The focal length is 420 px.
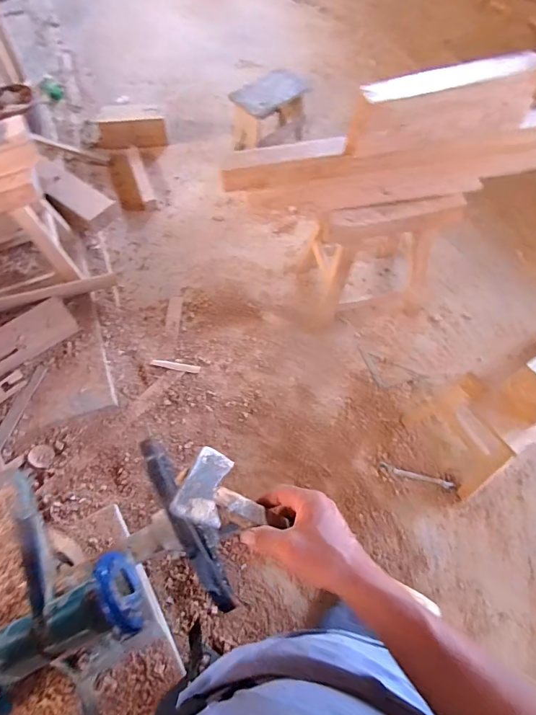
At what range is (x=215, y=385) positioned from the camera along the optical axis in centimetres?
163.5

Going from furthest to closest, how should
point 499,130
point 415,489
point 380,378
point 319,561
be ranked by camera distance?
1. point 380,378
2. point 415,489
3. point 499,130
4. point 319,561

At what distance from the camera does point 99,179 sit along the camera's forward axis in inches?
93.70

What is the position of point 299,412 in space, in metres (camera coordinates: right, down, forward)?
(0.115, 0.217, 1.589)

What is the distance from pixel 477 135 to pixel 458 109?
10.5 centimetres

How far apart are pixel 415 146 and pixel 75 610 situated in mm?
1418

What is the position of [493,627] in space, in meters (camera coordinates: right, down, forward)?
(0.673, 0.816, 1.248)

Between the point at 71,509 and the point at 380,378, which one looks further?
the point at 380,378

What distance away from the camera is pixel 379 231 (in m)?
1.485

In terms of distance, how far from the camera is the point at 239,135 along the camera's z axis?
2344 mm

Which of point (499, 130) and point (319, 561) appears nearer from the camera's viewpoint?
point (319, 561)

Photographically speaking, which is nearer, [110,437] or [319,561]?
[319,561]

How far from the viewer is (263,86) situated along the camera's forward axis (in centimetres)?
210.1

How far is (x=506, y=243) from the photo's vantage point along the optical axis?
211.5 centimetres

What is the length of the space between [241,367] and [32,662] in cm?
130.0

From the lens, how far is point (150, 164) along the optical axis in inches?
91.08

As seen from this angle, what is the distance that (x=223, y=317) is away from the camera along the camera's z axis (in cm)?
181.9

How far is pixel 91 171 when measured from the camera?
2.372 m

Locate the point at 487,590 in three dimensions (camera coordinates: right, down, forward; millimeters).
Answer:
(678, 733, 1303)

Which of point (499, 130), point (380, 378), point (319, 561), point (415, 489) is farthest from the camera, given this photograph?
point (380, 378)

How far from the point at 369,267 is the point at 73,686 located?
1945 millimetres

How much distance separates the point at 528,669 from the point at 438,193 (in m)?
1.451

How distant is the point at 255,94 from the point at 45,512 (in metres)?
2.039
